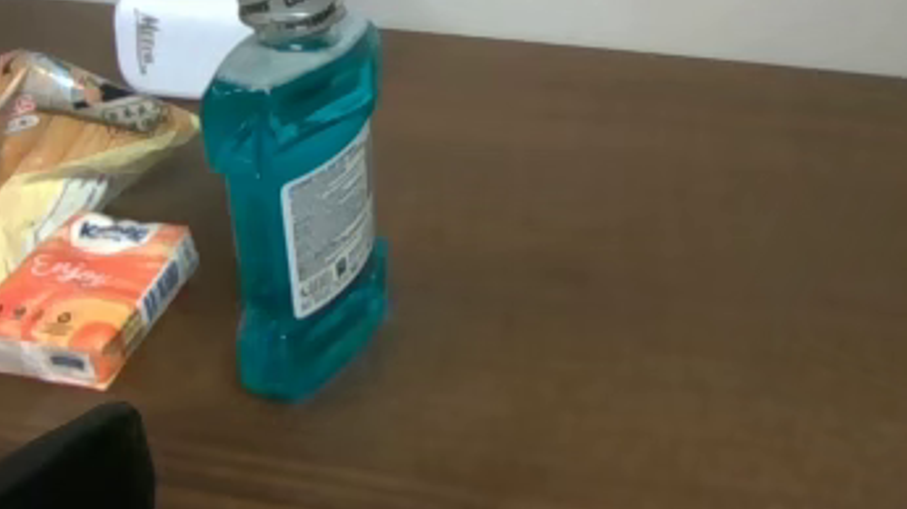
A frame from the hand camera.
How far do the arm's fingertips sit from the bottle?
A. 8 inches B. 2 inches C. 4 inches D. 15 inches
A. 8 inches
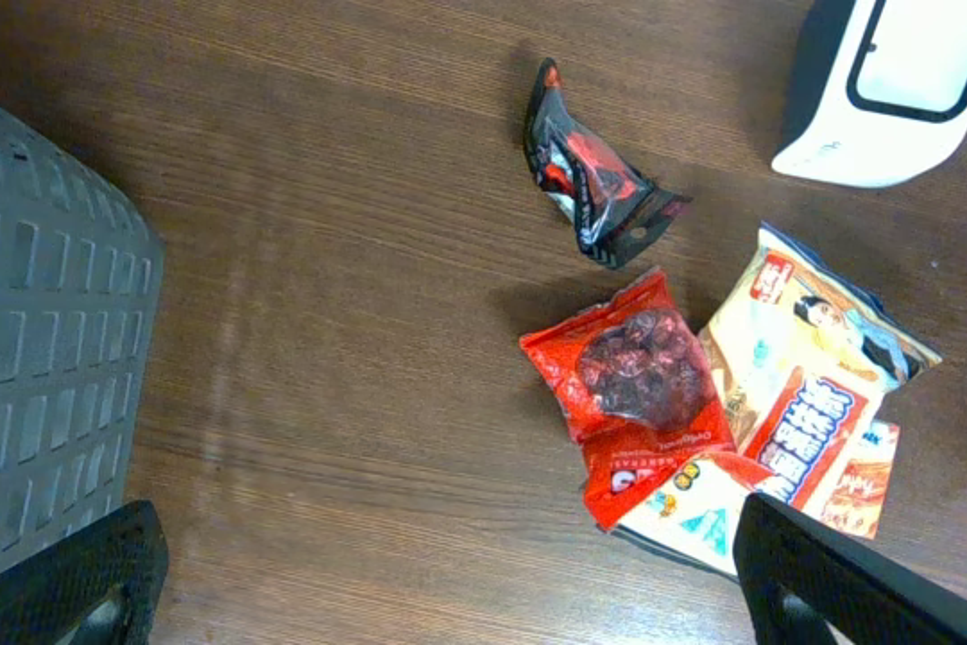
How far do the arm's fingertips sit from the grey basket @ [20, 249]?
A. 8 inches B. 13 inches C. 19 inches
A. 8 inches
